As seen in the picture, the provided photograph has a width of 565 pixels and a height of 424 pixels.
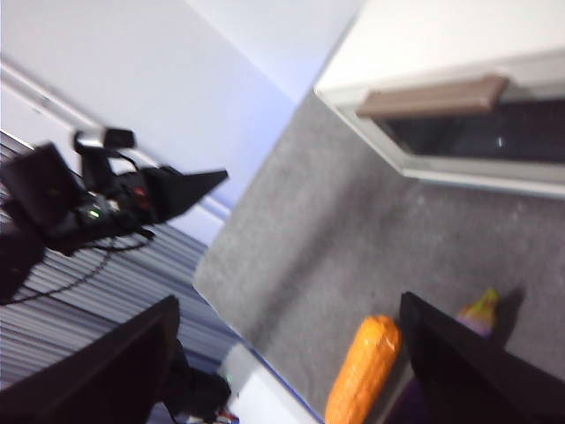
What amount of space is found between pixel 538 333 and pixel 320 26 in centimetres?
82.0

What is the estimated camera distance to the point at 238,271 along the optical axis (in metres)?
0.766

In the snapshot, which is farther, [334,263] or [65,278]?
[65,278]

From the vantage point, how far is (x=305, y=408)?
486 mm

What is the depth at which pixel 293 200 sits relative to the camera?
0.750 meters

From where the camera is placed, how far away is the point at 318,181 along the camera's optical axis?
0.718m

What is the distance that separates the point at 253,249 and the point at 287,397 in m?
0.305

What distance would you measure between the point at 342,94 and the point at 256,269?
40.0 cm

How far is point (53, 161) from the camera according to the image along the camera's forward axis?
0.370 metres

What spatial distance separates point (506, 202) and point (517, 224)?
3.1cm

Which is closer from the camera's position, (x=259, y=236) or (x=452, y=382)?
(x=452, y=382)

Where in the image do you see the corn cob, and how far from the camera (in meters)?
(362, 381), 0.396 meters

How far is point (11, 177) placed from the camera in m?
0.353

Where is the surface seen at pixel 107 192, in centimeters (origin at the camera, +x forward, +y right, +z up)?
(39.7, -18.1, 1.9)

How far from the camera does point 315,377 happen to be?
0.492 m

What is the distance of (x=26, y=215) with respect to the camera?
1.233ft

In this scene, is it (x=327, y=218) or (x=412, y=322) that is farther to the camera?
(x=327, y=218)

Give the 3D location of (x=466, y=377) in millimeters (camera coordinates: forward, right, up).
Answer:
(84, 37, -35)
